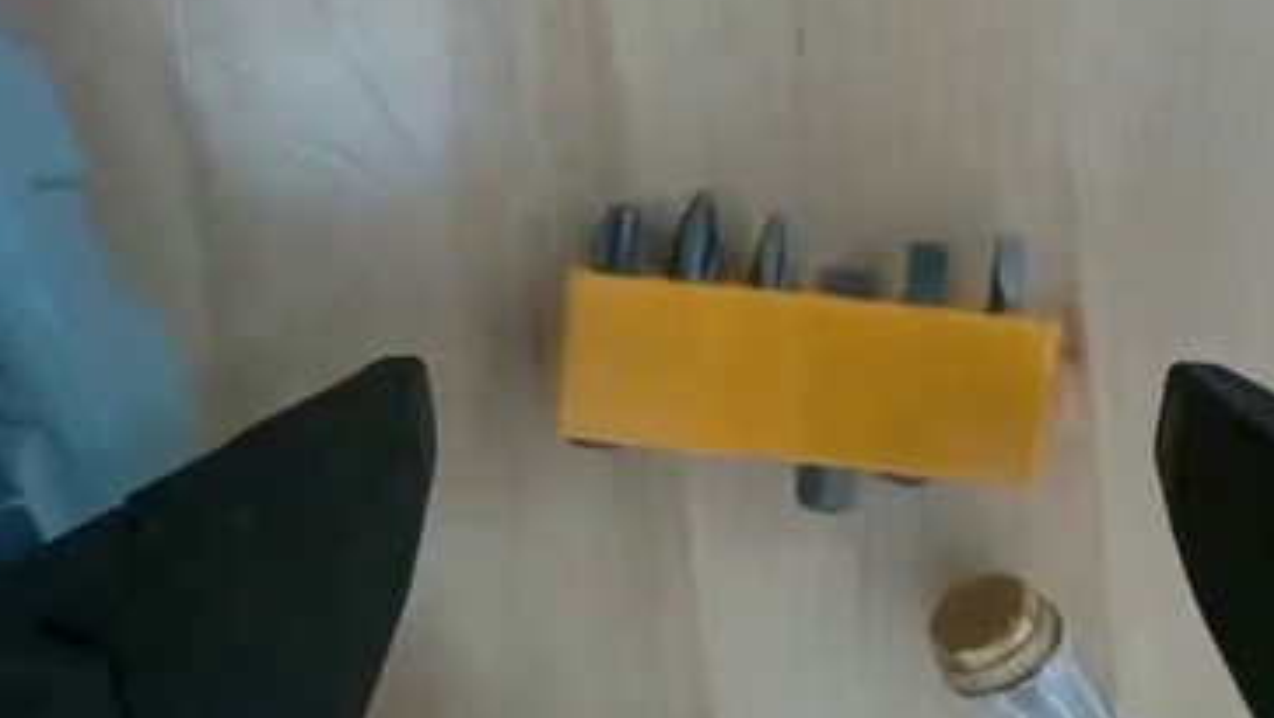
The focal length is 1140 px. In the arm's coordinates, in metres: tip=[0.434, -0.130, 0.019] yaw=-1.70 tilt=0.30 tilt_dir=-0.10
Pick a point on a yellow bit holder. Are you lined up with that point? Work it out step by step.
Yellow bit holder: at (806, 369)
Going straight down, the gripper lands at: (826, 413)
Offset right in the image ≈ -0.003 m
Offset up in the image ≈ 0.005 m
Image right, in the arm's axes = (cos(yaw), sin(yaw)) = (cos(-1.70), sin(-1.70)) = (-0.129, -0.992)
Image up, in the arm's axes = (-sin(yaw), cos(yaw)) = (0.992, -0.129)
Move = offset right × image right + offset up × image up = -0.003 × (-0.129, -0.992) + 0.005 × (0.992, -0.129) = (0.005, 0.002) m
Goal = tip + move = (0.434, -0.130) + (0.005, 0.002) = (0.439, -0.128) m
Length of the move = √(0.005² + 0.002²) = 0.005 m
Lined up (within 0.02 m)? 0.005 < 0.02, so yes
